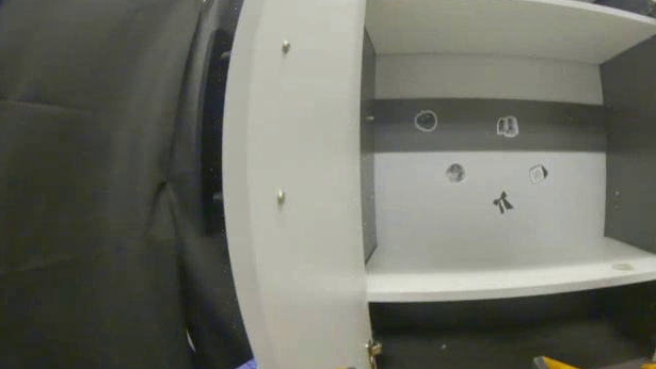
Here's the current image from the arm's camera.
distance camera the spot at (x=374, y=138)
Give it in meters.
about 0.669 m
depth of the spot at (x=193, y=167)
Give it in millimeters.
about 1109 mm
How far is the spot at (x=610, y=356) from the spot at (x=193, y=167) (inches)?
about 48.7 in
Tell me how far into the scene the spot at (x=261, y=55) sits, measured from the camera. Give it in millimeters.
about 177 mm
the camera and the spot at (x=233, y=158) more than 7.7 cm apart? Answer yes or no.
yes
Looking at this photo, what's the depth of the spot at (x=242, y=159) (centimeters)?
about 17.2 cm
